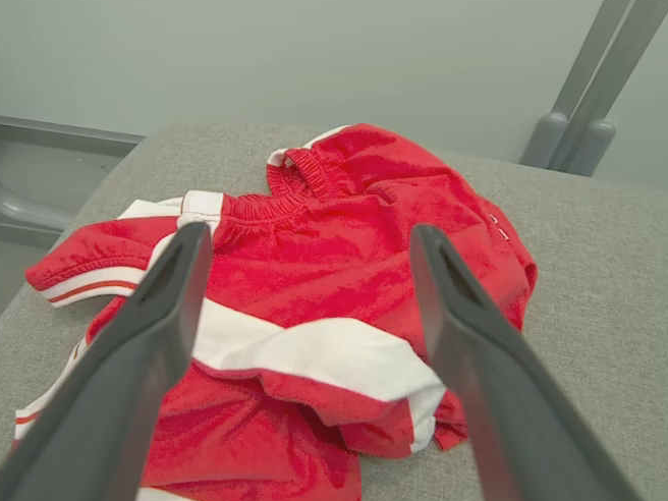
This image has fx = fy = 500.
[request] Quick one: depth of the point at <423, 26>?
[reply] 25.8 inches
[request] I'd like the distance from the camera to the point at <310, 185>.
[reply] 14.8 inches
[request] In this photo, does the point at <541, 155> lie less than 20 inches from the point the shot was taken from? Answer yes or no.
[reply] no
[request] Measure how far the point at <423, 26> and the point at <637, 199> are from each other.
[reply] 14.2 inches
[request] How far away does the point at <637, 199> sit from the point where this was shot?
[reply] 17.4 inches
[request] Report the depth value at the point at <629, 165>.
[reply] 30.8 inches
